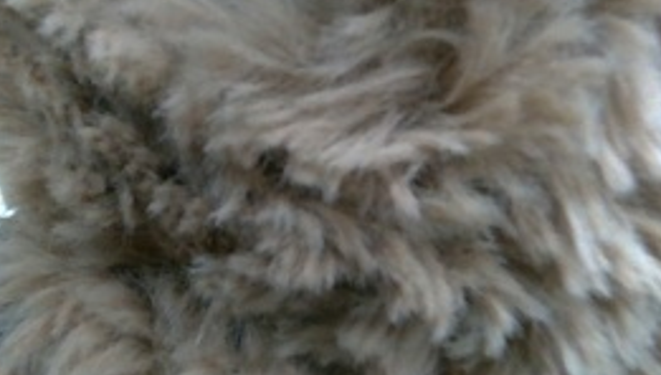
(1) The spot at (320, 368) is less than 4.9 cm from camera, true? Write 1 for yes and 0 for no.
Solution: 0
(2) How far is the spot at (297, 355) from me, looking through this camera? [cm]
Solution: 6.2 cm
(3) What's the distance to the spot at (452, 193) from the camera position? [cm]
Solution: 5.6 cm
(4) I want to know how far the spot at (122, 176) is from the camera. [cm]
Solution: 5.8 cm
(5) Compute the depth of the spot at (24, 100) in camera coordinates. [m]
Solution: 0.059 m
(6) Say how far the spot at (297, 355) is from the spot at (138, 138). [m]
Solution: 0.030 m
